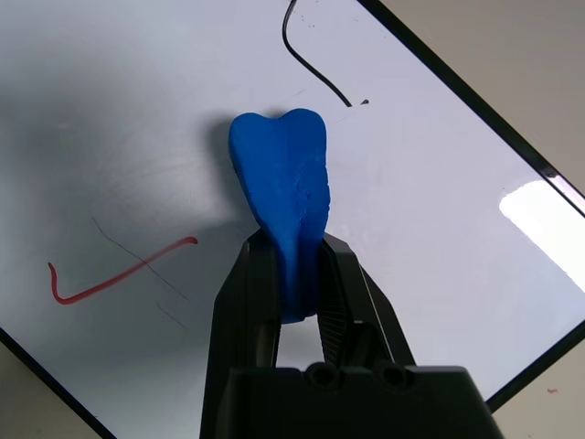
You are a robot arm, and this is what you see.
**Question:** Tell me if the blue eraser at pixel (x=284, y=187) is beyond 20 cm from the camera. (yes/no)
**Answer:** no

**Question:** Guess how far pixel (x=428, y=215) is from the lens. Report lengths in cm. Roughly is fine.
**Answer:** around 19 cm

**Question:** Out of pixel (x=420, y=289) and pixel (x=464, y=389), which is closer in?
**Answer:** pixel (x=464, y=389)

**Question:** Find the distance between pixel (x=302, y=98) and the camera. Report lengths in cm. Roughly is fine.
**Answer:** around 18 cm

